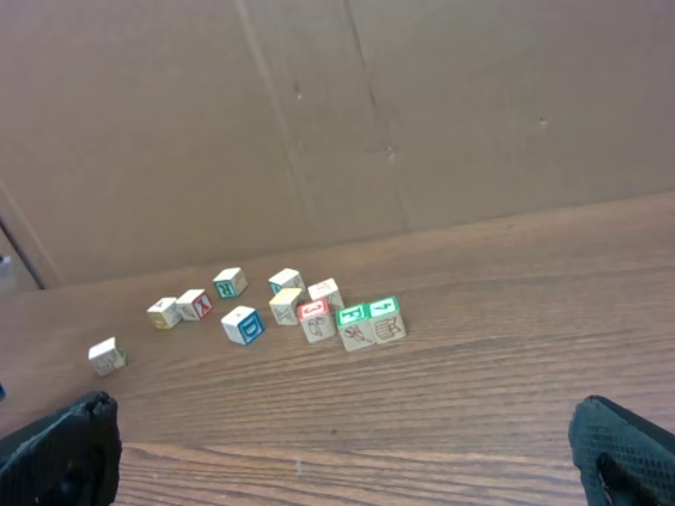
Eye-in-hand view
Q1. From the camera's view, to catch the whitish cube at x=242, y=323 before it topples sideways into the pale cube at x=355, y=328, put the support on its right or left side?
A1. Right.

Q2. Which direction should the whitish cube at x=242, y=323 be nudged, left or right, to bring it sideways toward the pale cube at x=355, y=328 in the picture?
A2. Right.

